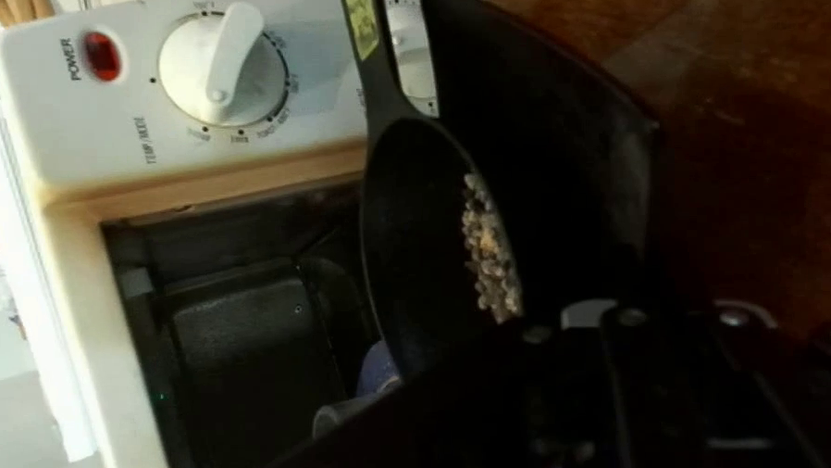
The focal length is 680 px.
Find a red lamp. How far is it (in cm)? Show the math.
Pixel: (102, 56)
Edges: (97, 31), (106, 81)
Size in the image = √((106 - 97)² + (81 - 31)²) = 51 px
True size ≈ 1.6 cm
Depth = focal length · true size / size in the image = 680 · 1.6 / 51 = 21.3 cm
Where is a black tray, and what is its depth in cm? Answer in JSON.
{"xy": [559, 132], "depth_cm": 16.7}
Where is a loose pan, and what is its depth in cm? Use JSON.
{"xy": [418, 230], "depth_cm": 22.6}
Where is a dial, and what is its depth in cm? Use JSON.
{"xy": [222, 69], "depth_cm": 21.6}
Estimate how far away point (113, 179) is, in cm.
21.0
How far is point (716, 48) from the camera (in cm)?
23.9
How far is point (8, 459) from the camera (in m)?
1.982
